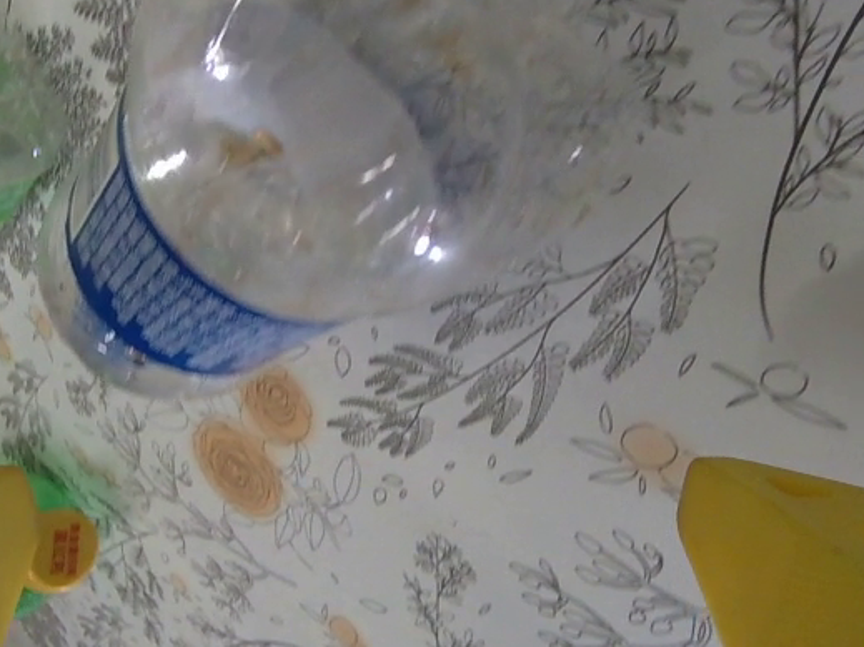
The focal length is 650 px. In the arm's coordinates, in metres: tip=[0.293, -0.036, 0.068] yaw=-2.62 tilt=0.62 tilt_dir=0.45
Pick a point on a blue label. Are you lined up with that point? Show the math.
Blue label: at (158, 306)
Going straight down, the gripper lands at: (515, 327)
Offset right in the picture ≈ -0.036 m
Offset up in the picture ≈ 0.021 m
Picture right, in the arm's axes = (cos(yaw), sin(yaw)) = (cos(-2.62), sin(-2.62)) = (-0.867, -0.498)
Picture up, in the arm's axes = (-sin(yaw), cos(yaw)) = (0.498, -0.867)
Move = offset right · picture right + offset up · picture up = -0.036 · (-0.867, -0.498) + 0.021 · (0.498, -0.867) = (0.042, 0.000) m
Goal = tip + move = (0.293, -0.036) + (0.042, 0.000) = (0.335, -0.036) m
Length of the move = √(0.042² + 0.000²) = 0.042 m
Lined up (within 0.02 m)? 0.042 ≥ 0.02, so no
